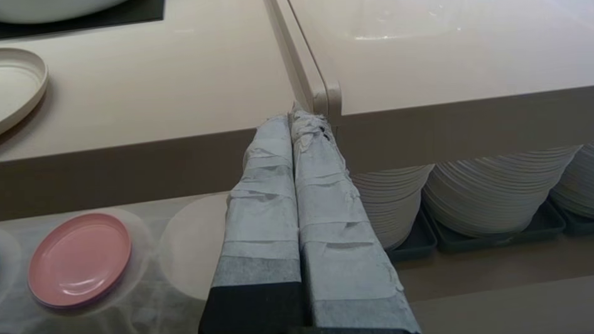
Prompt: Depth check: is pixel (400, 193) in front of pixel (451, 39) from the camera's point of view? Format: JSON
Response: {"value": false}

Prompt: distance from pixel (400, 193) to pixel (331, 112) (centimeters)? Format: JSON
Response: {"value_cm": 35.2}

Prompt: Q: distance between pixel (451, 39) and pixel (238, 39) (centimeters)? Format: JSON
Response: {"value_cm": 26.5}

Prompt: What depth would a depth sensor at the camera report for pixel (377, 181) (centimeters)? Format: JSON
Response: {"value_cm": 66.5}

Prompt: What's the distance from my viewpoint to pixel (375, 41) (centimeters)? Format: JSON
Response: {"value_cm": 50.6}

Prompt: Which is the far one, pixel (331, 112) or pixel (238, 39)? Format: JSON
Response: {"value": "pixel (238, 39)"}

